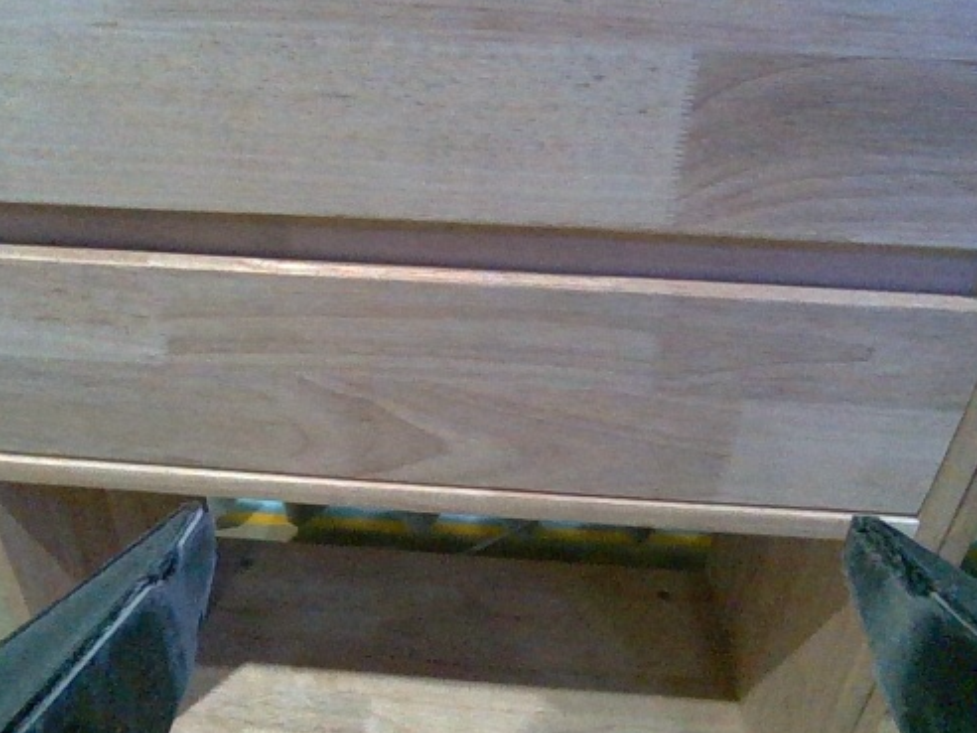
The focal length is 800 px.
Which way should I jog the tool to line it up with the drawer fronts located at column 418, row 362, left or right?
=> left
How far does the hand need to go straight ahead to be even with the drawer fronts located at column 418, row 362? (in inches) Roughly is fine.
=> 11 in
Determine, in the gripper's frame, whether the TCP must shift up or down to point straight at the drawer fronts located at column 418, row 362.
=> down
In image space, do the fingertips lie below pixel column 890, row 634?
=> no
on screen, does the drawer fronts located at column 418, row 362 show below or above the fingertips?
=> above
